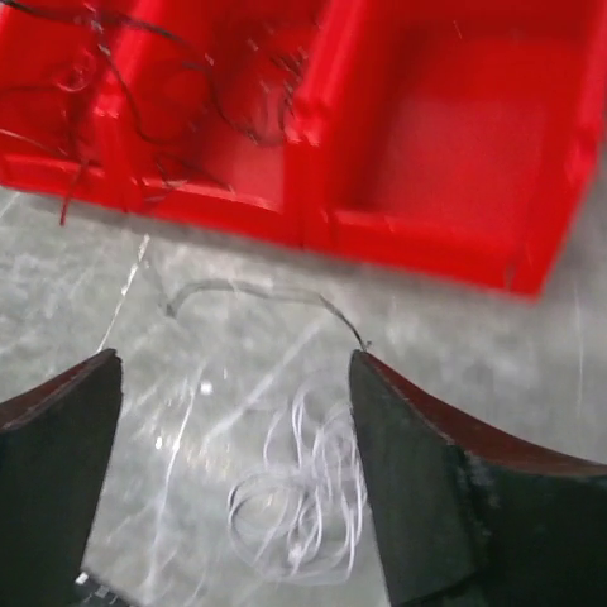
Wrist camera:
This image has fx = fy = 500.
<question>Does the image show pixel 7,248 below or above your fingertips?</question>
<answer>above</answer>
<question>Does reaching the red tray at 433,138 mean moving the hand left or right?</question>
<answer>right</answer>
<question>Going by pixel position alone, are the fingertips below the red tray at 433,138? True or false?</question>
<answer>true</answer>
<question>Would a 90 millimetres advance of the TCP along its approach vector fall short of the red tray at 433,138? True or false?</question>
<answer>true</answer>
